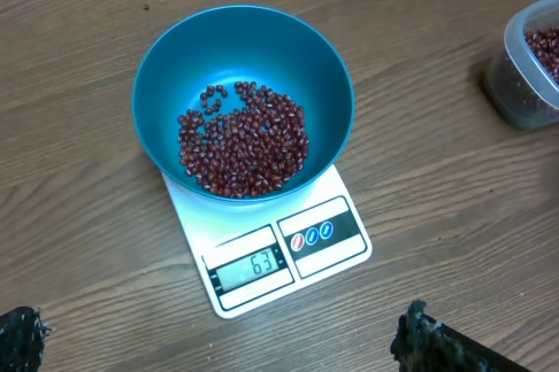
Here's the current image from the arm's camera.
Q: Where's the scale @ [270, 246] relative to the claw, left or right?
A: right
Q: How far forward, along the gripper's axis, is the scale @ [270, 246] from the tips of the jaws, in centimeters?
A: 20.9 cm
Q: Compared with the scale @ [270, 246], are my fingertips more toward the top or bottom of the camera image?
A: bottom
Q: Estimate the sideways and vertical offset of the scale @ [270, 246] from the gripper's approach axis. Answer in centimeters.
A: right: 4.1 cm; down: 11.3 cm
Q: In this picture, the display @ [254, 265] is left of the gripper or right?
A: right
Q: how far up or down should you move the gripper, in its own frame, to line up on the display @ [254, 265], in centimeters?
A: down: 12.6 cm
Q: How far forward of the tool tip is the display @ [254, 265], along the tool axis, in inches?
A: 7.8 in
